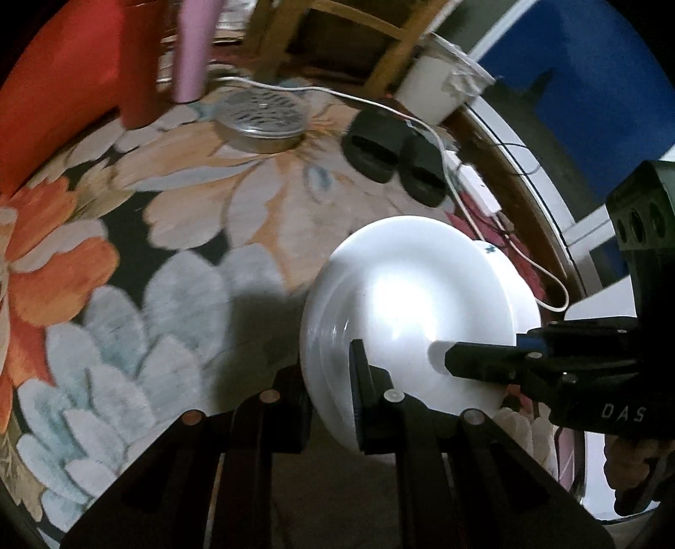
Depth reading at the flowered rug at <210, 236>? In cm, please. Round it. (Use "n/a" if it's out of view.)
Answer:
24 centimetres or so.
Is the distance from the camera to the spot at <419, 339> greater than the distance to the round metal strainer lid? (yes/no)
(Use "n/a" if it's out of view.)
Answer:
no
I need the actual distance from the spot at <344, 88> to the spot at <301, 203>, not the on-screen one. In cm, please. Round it.
Answer:
Looks like 43 centimetres.
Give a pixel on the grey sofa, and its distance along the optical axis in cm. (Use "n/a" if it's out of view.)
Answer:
n/a
I'm wondering how far the spot at <124, 259> is from the spot at <259, 360>. In cm, please. Round it.
Answer:
Looks like 17 centimetres.
Locate the plain white plate and estimate the distance from the camera (cm). (Use "n/a" if it's out of view.)
Answer:
<414, 304>, 14 centimetres
